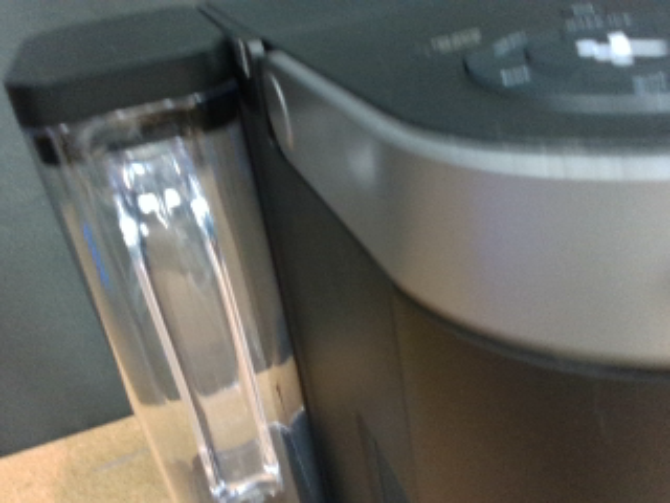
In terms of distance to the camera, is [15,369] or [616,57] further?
[15,369]

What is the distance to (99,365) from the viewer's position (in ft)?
1.63

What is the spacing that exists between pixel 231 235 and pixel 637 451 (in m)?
0.16

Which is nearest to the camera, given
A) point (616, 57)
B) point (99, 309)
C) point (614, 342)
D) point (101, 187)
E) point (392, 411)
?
point (614, 342)

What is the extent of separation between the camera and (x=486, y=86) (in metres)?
0.13

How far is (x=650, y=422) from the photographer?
11.3cm

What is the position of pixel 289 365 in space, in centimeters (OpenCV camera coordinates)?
(-2.5, 5.2, 28.8)

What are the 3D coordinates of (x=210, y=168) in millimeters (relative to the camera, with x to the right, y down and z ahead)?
(-49, -30, 232)

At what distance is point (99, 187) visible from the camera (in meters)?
0.22

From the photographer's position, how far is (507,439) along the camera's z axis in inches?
5.11

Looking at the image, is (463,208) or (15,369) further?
(15,369)

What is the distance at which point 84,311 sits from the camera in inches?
18.66

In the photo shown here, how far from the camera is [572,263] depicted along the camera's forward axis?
0.339 ft

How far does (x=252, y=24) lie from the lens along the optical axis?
23.5 centimetres

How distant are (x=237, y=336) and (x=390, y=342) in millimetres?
81

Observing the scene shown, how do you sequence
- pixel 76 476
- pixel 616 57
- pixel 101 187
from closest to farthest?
pixel 616 57 → pixel 101 187 → pixel 76 476

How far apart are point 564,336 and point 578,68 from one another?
0.06 m

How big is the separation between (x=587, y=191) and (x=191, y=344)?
153mm

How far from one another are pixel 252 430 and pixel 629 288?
0.17 m

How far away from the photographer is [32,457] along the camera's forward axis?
49.4cm

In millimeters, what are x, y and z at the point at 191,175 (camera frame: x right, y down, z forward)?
(-53, -26, 221)

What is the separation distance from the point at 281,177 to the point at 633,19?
0.11 metres

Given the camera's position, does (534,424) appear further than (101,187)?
No
